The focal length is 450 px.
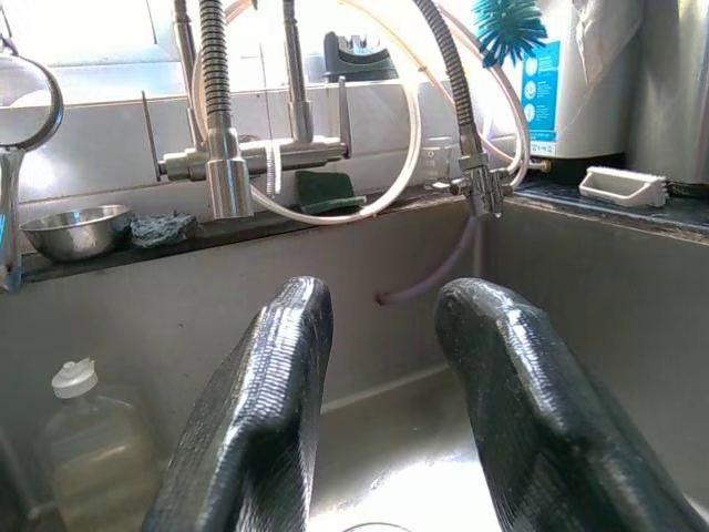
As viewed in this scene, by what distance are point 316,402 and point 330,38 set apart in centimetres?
53.8

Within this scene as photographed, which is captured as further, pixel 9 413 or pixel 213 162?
pixel 9 413

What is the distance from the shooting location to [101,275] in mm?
387

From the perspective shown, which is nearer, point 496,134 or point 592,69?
point 592,69

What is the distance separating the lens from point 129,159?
418 millimetres

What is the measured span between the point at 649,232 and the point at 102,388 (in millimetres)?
458

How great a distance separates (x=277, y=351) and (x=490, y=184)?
1.156ft

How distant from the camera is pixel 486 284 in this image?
8.9 cm

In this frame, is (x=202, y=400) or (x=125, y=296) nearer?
(x=202, y=400)

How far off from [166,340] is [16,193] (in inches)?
6.98

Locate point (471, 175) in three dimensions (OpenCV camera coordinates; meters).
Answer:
(0.097, -0.077, 0.374)

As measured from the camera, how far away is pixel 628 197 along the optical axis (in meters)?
0.38

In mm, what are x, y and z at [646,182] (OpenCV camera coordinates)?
(249, -73, 378)

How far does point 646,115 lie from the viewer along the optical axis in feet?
1.42

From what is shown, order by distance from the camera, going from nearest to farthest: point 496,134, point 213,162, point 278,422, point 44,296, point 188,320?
point 278,422, point 213,162, point 44,296, point 188,320, point 496,134

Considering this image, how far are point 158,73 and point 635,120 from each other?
50.8 centimetres

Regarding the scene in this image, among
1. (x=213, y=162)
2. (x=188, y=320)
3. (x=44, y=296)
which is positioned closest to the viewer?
(x=213, y=162)

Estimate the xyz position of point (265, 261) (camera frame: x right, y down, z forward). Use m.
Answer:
(-0.093, -0.006, 0.448)

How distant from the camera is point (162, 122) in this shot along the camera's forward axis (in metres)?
0.42

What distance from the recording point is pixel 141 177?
42.6 centimetres

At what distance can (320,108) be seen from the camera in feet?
1.52

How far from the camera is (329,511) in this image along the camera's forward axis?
0.41 metres

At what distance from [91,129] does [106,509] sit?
0.33 metres
